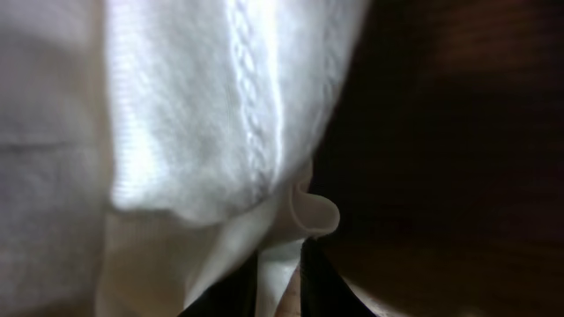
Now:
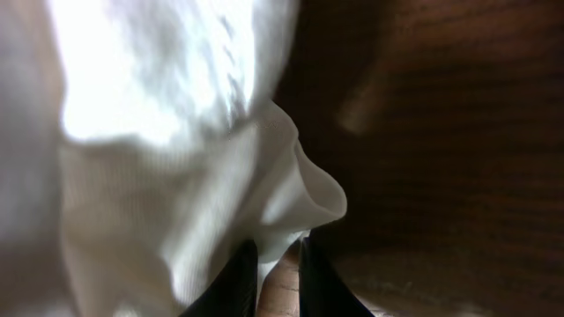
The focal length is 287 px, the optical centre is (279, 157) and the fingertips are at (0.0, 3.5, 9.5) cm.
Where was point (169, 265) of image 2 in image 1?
[187, 290]
